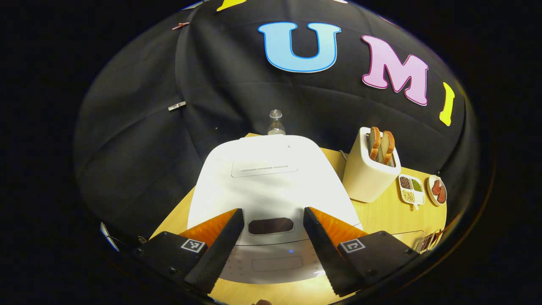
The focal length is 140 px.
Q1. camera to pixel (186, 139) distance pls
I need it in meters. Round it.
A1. 0.68m.

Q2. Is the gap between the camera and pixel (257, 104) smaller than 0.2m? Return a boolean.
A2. False

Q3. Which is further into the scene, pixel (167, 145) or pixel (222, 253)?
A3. Pixel (167, 145).

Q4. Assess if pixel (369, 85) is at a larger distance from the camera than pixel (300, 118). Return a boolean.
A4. False

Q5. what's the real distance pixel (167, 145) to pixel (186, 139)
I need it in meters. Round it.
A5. 0.13m.

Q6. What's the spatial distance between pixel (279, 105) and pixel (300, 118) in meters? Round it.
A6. 0.11m.

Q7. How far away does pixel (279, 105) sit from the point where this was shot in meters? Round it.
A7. 0.51m.

